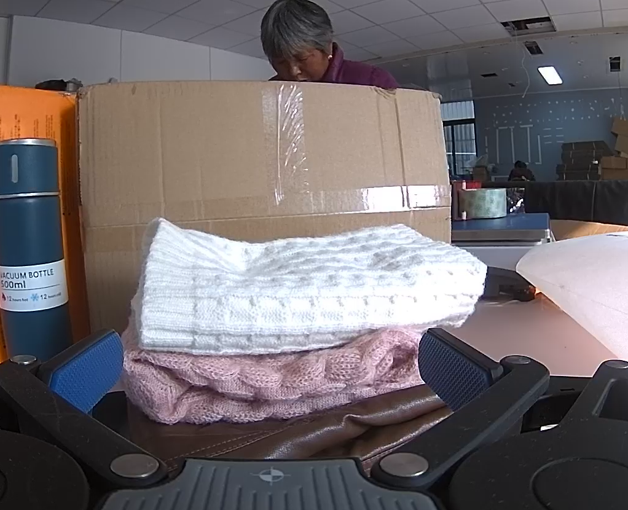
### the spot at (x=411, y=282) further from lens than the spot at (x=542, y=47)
no

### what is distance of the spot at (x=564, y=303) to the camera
14.4 inches

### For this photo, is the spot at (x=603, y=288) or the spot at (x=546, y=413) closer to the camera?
the spot at (x=546, y=413)

